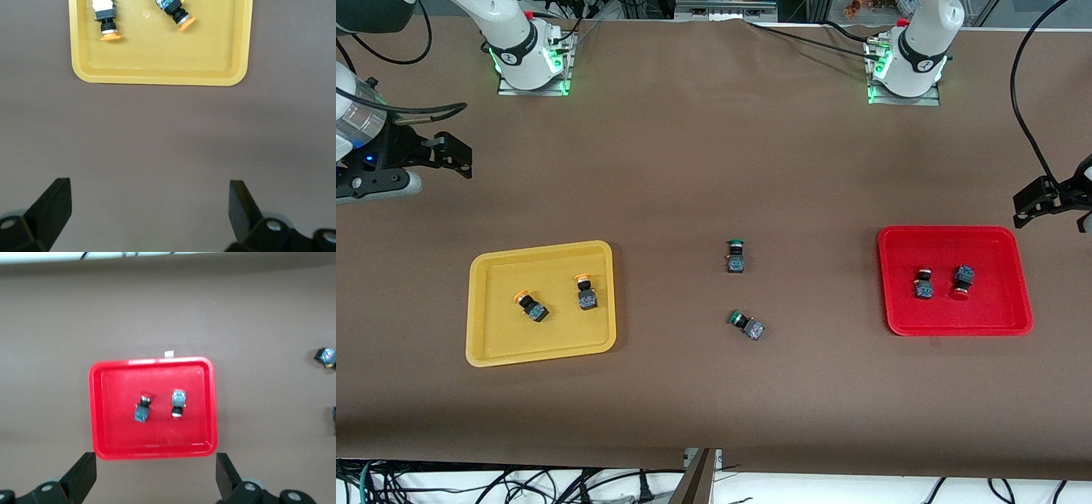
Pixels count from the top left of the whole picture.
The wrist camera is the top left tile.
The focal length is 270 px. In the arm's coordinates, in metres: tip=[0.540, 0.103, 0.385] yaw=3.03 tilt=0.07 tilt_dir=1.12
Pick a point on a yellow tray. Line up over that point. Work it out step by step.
Yellow tray: at (162, 78)
Spot straight below the gripper: (167, 83)
Offset right in the picture ≈ -0.011 m
Offset up in the picture ≈ 0.009 m
Picture right, in the arm's axes = (cos(yaw), sin(yaw)) = (cos(3.03), sin(3.03)) = (-0.994, 0.111)
Picture up, in the arm's axes = (-sin(yaw), cos(yaw)) = (-0.111, -0.994)
Move = offset right × picture right + offset up × picture up = -0.011 × (-0.994, 0.111) + 0.009 × (-0.111, -0.994) = (0.010, -0.010) m
Target = tip + move = (0.540, 0.103) + (0.010, -0.010) = (0.550, 0.093) m
Length of the move = √(0.010² + (-0.010)²) = 0.014 m
Lined up already (within 0.02 m)? 0.014 < 0.02, so yes
